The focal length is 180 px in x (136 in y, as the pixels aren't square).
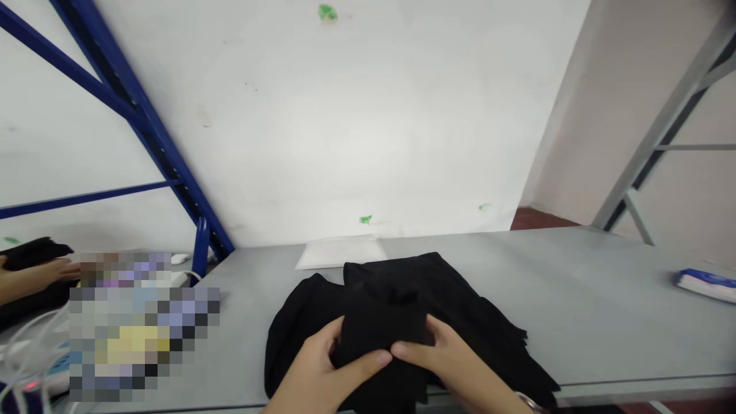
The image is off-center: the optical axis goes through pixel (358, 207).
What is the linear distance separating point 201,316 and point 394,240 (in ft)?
1.55

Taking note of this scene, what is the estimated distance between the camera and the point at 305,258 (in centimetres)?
44.2

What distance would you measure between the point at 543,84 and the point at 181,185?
854 mm

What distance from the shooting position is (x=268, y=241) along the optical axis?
1.800 ft

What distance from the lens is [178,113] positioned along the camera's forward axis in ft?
1.26

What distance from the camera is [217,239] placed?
54.8cm

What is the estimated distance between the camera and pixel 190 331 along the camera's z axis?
0.33 meters

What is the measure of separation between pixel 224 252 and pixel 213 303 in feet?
0.80

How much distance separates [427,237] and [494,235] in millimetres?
186

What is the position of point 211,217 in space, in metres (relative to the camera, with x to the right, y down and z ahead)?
(-0.408, 0.038, 0.512)

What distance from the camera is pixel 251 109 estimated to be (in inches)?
15.26

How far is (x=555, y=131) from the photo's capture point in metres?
1.89

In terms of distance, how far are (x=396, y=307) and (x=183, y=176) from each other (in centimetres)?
57.9

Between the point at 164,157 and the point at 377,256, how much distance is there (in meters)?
0.58

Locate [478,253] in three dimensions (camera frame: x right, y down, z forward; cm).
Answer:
(31.6, 16.3, 48.1)

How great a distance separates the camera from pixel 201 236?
1.629 feet

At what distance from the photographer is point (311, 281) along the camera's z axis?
350 mm

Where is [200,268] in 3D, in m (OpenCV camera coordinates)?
(-0.413, 0.214, 0.483)

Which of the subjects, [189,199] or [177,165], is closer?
[177,165]
